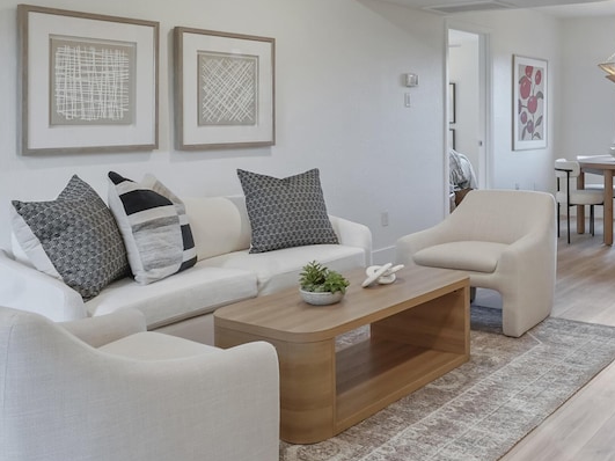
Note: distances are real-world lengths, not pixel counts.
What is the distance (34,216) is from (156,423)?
5.22 feet

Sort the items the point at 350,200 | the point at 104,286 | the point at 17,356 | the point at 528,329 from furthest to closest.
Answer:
the point at 350,200 > the point at 528,329 > the point at 104,286 > the point at 17,356

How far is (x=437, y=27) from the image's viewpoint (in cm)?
662

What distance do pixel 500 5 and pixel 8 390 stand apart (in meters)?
5.12

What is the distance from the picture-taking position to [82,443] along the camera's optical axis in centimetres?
200

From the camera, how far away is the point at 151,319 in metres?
3.44

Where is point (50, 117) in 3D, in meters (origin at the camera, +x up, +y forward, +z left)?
(0.57, 3.92, 1.27)

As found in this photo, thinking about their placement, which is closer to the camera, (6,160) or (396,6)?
(6,160)

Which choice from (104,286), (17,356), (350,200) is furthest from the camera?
(350,200)

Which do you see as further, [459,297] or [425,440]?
[459,297]

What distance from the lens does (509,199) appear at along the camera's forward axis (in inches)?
185

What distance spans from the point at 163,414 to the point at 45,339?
403mm

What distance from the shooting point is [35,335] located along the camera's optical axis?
1.90 meters

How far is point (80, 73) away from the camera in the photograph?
4.02 m

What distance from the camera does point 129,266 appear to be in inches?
147

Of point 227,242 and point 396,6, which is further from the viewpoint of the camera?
point 396,6

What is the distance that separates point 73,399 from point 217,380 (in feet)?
1.40

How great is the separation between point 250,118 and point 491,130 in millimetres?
3936

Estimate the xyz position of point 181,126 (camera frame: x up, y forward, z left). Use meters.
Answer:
(0.62, 4.57, 0.74)

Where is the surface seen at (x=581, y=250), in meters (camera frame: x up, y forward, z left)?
(-0.19, 6.93, -2.58)

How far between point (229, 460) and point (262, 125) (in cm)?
305

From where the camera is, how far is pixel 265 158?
16.8 ft

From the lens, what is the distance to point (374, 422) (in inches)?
122
